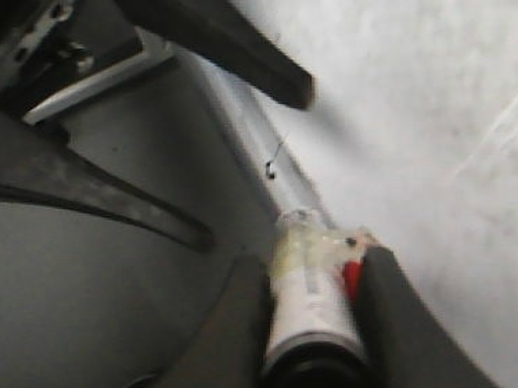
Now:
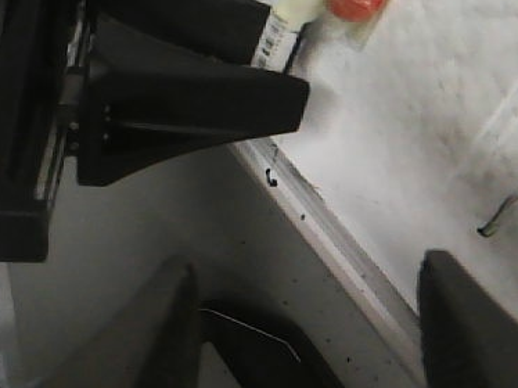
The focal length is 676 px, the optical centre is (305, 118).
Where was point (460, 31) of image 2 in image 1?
[484, 23]
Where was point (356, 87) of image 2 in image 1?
[372, 79]
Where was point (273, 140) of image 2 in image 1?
[280, 134]
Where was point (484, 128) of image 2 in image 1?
[497, 120]
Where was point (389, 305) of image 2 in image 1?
hidden
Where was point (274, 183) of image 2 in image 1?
[272, 176]
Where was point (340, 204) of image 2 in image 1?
[338, 200]
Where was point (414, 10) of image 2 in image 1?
[441, 3]
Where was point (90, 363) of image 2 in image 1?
on the gripper
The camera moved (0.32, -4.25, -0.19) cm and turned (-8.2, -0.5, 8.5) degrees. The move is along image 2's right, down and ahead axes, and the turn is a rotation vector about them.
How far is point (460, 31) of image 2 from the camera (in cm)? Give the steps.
Same point in image 1: (484, 23)
Lens distortion: small
Without the rotation = (484, 23) rotated by (8.2, 0.5, -8.5) degrees = (473, -106)
Parallax in y = -106 − 31 = -137 px
Pixels from centre = -106 − 118 = -224 px
Depth = (focal length × move down − pixels from centre × move ahead) ÷ parallax = (676 × (-4.25) − (-224) × (-0.19)) ÷ (-137) = (-2873 − 42.56) ÷ (-137) = -2915.56 ÷ (-137) = 21.3 cm
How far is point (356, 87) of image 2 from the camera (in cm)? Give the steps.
Same point in image 1: (372, 79)
Lens distortion: small
Without the rotation = (372, 79) rotated by (8.2, 0.5, -8.5) degrees = (365, -29)
Parallax in y = -29 − 87 = -116 px
Pixels from centre = -29 − 118 = -147 px
Depth = (focal length × move down − pixels from centre × move ahead) ÷ parallax = (676 × (-4.25) − (-147) × (-0.19)) ÷ (-116) = (-2873 − 27.93) ÷ (-116) = -2900.93 ÷ (-116) = 25.0 cm
